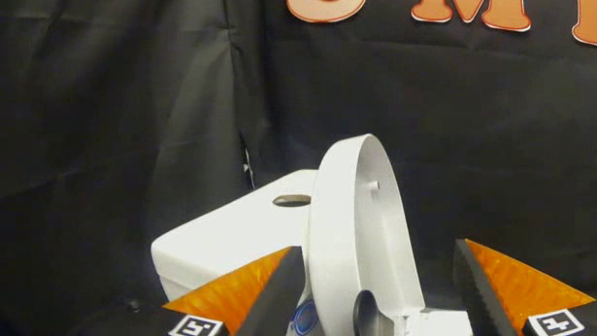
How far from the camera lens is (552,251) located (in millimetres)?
848

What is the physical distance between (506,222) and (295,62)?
0.952m

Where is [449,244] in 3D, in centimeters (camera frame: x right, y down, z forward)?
(50.2, 32.2, 98.9)

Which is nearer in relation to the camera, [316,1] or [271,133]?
[316,1]

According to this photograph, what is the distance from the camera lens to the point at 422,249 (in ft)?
3.393

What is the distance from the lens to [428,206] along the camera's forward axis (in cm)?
97.8

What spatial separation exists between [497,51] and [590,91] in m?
0.371

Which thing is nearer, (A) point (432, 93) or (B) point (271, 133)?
(A) point (432, 93)

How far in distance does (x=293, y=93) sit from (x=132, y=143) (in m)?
0.561

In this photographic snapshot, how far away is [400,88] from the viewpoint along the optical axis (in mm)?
904

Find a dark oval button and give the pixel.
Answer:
[290,201]

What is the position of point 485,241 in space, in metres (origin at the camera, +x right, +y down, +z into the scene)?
(0.619, 0.316, 0.936)

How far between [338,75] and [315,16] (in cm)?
24.8

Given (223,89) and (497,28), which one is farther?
(223,89)

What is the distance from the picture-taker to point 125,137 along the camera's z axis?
0.827 meters

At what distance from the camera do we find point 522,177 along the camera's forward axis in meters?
0.831

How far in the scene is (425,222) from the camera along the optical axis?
1.000m

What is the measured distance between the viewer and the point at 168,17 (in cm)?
85.9
